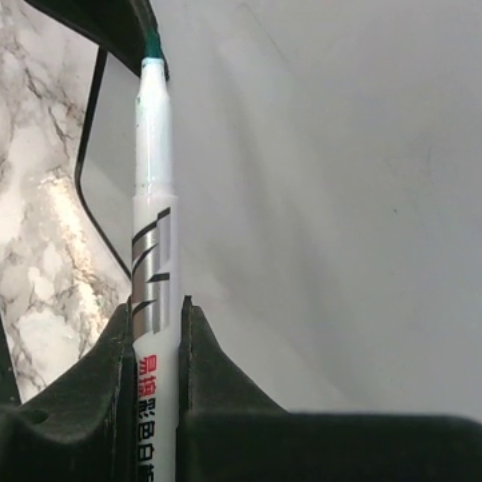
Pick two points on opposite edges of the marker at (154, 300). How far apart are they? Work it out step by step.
Physical size ~ 1.1 cm
Edges: (131, 300), (180, 300)
Size in the image = 180 - 131 = 49 px
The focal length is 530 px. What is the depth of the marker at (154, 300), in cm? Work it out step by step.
Distance from the camera = focal length * physical size / size in the image = 530 * 1.1 / 49 = 11.9 cm
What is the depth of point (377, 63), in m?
0.132
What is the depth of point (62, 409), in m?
0.077
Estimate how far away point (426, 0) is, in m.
0.115
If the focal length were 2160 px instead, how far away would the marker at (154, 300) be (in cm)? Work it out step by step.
Distance from the camera = focal length * physical size / size in the image = 2160 * 1.1 / 49 = 48.5 cm
